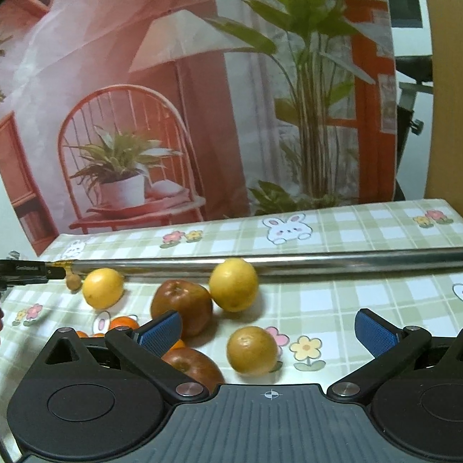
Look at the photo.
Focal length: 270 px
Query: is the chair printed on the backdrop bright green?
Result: no, the chair on the backdrop is a reddish pink.
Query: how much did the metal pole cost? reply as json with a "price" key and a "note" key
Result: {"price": null, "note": "can't tell the price from a photo"}
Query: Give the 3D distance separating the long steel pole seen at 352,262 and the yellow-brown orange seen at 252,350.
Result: around 0.164 m
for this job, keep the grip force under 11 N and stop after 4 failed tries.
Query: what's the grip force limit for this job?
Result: under 11 N
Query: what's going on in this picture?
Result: a gripper with blue pads is over a checkered tablecloth with several round fruits and a long metal pole on it, in front of a printed backdrop of a chair and plants.
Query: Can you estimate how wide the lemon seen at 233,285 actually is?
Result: around 0.057 m
